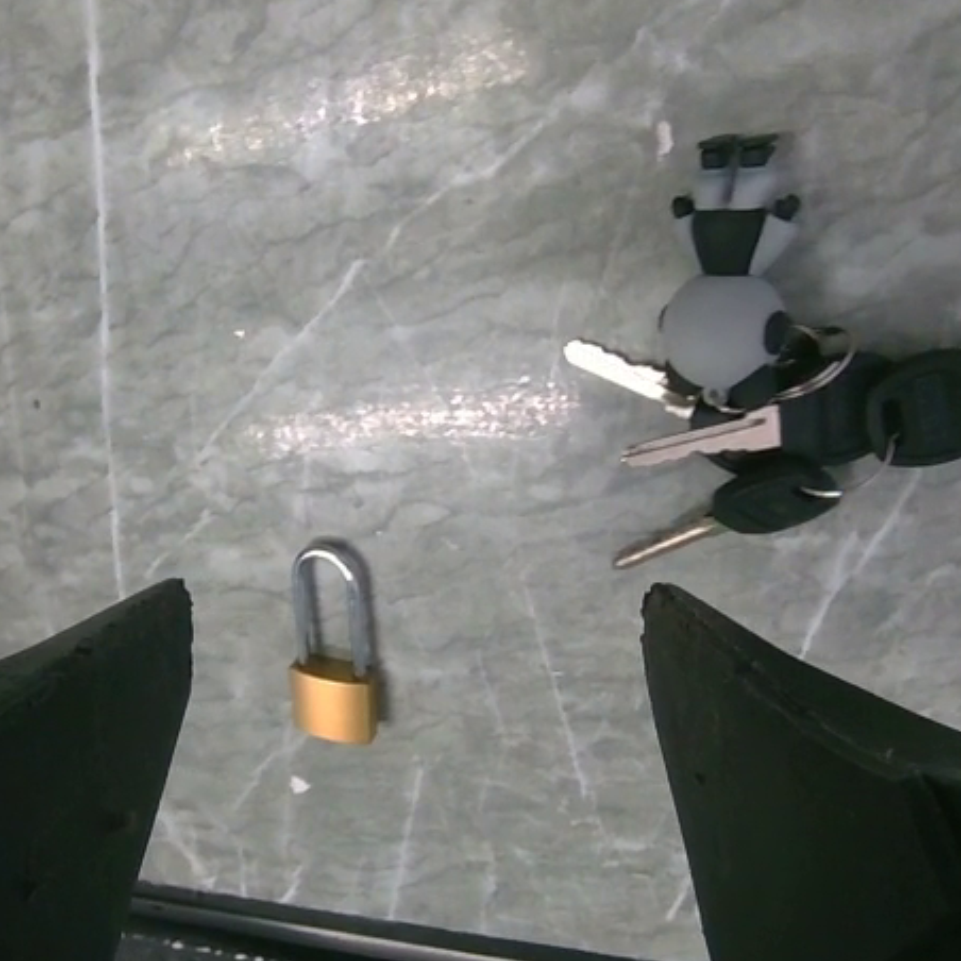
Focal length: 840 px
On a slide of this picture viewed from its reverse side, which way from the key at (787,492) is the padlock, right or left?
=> right
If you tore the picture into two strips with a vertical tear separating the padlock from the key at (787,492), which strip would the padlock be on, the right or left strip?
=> left
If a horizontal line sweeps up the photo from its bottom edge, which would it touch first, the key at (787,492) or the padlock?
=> the padlock
